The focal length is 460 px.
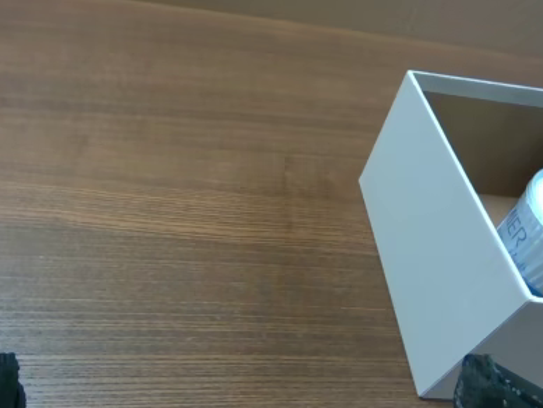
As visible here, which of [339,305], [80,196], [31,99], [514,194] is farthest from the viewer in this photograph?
[514,194]

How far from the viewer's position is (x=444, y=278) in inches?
9.74

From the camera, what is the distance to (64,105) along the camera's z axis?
0.384 metres

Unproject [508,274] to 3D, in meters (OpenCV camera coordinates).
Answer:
(0.102, 0.031, 0.200)

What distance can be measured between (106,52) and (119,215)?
23.1 centimetres

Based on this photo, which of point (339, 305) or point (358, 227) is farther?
point (358, 227)

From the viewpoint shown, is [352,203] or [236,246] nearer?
[236,246]

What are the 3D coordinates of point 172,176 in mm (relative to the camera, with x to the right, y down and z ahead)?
(-77, -21, 347)

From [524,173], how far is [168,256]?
299mm

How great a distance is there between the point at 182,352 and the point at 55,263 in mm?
99

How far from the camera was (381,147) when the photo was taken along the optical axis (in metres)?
0.344

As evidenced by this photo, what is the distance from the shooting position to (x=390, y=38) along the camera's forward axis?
61.3cm

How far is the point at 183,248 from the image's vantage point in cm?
30.0

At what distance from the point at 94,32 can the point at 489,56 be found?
505 mm

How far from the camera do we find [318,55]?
0.539m

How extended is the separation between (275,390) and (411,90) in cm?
20.7

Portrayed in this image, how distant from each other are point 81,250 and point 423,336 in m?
0.214

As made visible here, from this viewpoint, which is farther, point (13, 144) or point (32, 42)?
point (32, 42)

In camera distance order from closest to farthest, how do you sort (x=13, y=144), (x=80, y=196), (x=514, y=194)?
(x=80, y=196) → (x=13, y=144) → (x=514, y=194)

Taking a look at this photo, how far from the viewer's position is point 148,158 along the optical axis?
356mm

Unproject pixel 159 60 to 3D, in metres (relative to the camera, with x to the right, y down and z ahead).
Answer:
(-0.116, -0.148, 0.466)

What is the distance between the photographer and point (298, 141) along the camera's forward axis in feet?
1.349

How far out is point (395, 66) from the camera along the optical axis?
0.558m
